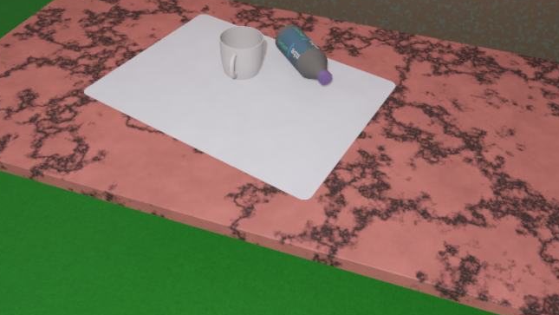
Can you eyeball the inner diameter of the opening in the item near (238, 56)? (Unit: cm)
~9 cm.
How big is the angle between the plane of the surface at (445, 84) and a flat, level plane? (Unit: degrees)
~0 deg.
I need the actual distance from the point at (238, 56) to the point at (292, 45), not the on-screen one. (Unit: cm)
~13 cm.
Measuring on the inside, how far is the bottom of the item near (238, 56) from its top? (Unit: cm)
~8 cm.
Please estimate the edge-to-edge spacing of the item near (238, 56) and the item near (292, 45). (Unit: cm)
~5 cm.
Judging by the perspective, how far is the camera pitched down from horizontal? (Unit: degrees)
~44 deg.
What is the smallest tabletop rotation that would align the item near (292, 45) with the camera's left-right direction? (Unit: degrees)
~64 deg.
